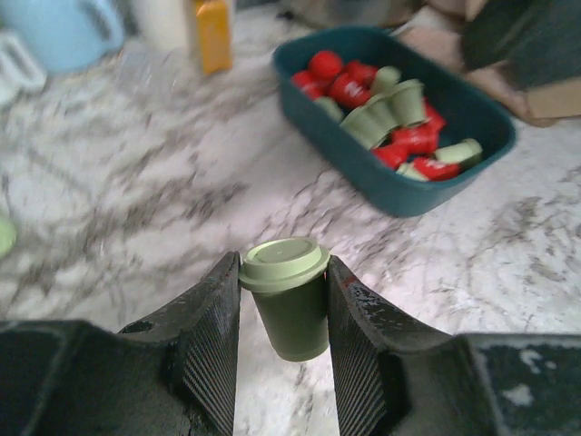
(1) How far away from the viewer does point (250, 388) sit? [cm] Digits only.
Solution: 24.9
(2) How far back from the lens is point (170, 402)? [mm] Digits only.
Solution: 63
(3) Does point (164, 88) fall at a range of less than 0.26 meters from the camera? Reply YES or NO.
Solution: NO
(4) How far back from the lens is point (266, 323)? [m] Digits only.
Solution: 0.142
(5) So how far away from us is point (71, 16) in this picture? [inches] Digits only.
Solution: 15.4
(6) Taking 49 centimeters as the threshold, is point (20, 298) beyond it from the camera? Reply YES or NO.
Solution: NO
